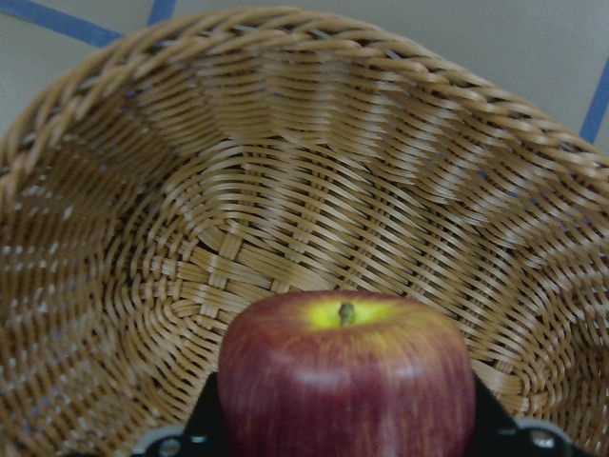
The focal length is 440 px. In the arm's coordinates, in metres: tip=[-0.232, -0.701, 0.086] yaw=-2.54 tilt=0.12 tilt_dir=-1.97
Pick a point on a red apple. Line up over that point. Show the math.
Red apple: at (337, 373)
Going straight down, the gripper lands at: (339, 387)
Error right in the image: about -0.006 m
Error up in the image: about 0.021 m
Image right, in the arm's axes = (cos(yaw), sin(yaw)) = (cos(-2.54), sin(-2.54)) = (-0.824, -0.566)
Image up, in the arm's axes = (-sin(yaw), cos(yaw)) = (0.566, -0.824)
Move = error right * image right + error up * image up = -0.006 * (-0.824, -0.566) + 0.021 * (0.566, -0.824) = (0.017, -0.014) m
Goal = tip + move = (-0.232, -0.701) + (0.017, -0.014) = (-0.215, -0.715) m
Length of the move = sqrt(0.017^2 + (-0.014)^2) = 0.022 m
Already lined up (within 0.02 m)? 0.022 >= 0.02, so no
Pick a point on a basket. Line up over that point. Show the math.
Basket: at (233, 157)
Going straight down, the gripper lands at: (339, 387)
Error right in the image: about -0.038 m
Error up in the image: about 0.091 m
Image right, in the arm's axes = (cos(yaw), sin(yaw)) = (cos(-2.54), sin(-2.54)) = (-0.824, -0.566)
Image up, in the arm's axes = (-sin(yaw), cos(yaw)) = (0.566, -0.824)
Move = error right * image right + error up * image up = -0.038 * (-0.824, -0.566) + 0.091 * (0.566, -0.824) = (0.083, -0.053) m
Goal = tip + move = (-0.232, -0.701) + (0.083, -0.053) = (-0.149, -0.754) m
Length of the move = sqrt(0.083^2 + (-0.053)^2) = 0.098 m
Already lined up (within 0.02 m)? 0.098 >= 0.02, so no
